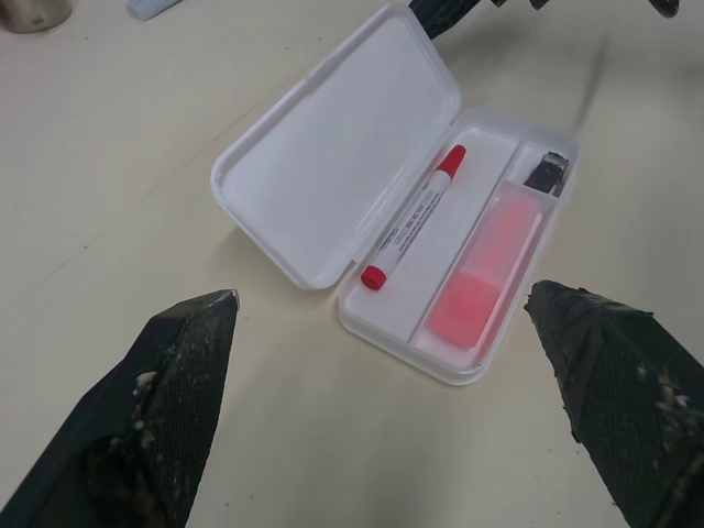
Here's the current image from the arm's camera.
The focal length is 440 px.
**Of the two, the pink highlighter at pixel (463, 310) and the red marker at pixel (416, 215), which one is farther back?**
red marker

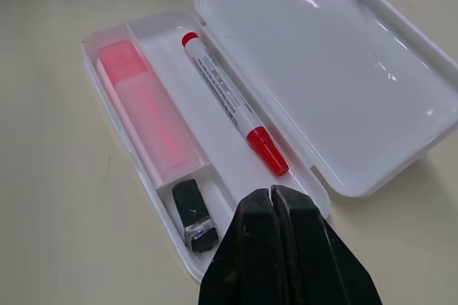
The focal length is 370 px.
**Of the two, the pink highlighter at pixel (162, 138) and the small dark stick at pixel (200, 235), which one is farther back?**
pink highlighter

